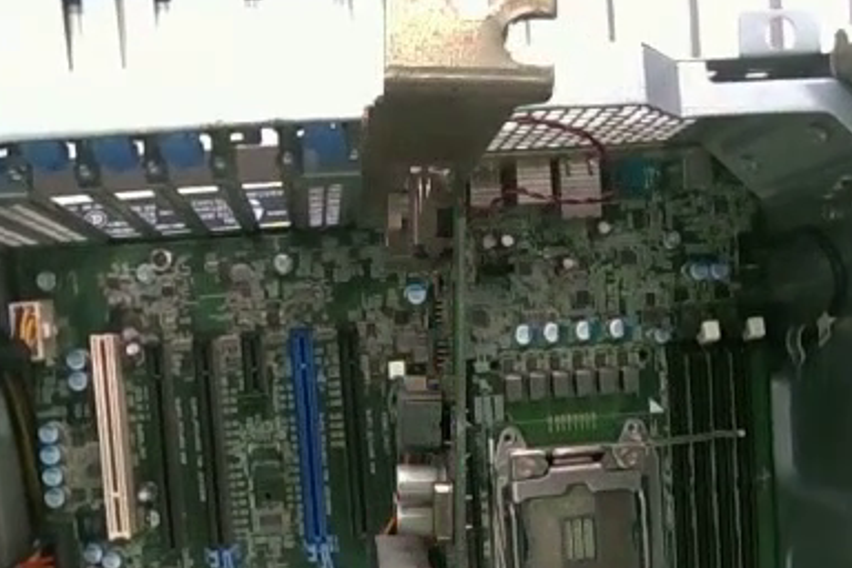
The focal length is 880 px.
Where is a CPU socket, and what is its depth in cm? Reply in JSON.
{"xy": [580, 555], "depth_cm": 38.6}
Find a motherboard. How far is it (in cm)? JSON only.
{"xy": [238, 389], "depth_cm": 37.5}
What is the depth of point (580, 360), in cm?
38.3
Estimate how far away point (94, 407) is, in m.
0.37
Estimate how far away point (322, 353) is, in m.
0.38
